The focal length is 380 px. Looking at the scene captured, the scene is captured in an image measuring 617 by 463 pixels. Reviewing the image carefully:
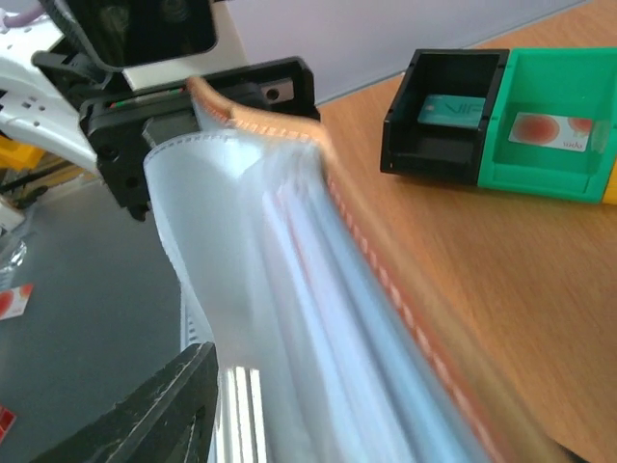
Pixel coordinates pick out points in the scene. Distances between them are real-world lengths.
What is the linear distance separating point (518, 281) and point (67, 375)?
1.892 feet

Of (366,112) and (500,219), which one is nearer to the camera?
(500,219)

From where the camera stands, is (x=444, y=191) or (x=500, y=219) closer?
(x=500, y=219)

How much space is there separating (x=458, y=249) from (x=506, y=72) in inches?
8.74

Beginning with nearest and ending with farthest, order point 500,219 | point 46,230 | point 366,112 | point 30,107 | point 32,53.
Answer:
point 32,53, point 30,107, point 500,219, point 366,112, point 46,230

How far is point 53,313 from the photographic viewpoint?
22.82 inches

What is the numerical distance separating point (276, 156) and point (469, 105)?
0.522m

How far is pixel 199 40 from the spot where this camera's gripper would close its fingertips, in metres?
0.111

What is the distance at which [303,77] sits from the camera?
0.555ft

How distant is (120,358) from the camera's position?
49.8 cm

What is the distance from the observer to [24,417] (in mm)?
495

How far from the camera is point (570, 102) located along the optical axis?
0.478m

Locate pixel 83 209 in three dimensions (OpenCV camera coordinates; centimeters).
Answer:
(-41.0, -3.5, 69.3)

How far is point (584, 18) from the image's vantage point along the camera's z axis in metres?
0.568

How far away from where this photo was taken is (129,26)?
11.9cm

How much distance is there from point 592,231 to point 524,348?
15.2cm

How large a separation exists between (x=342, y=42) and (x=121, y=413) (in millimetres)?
701

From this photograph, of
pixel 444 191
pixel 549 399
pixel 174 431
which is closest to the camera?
pixel 174 431

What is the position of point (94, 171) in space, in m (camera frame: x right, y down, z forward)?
(-0.238, -0.065, 0.425)

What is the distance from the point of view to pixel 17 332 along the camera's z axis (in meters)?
0.580

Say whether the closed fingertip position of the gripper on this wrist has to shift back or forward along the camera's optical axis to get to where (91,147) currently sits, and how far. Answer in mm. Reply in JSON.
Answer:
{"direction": "forward", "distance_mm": 53}

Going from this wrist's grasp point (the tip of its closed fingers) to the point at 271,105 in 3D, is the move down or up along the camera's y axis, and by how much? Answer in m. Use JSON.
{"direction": "up", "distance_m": 0.090}

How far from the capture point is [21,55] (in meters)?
0.268

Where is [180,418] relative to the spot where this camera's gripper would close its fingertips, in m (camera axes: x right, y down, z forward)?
(-0.025, 0.002, -0.023)

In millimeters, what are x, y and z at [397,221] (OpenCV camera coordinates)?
(117, -9, 483)

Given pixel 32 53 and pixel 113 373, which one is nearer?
pixel 32 53

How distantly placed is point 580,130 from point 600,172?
0.118m
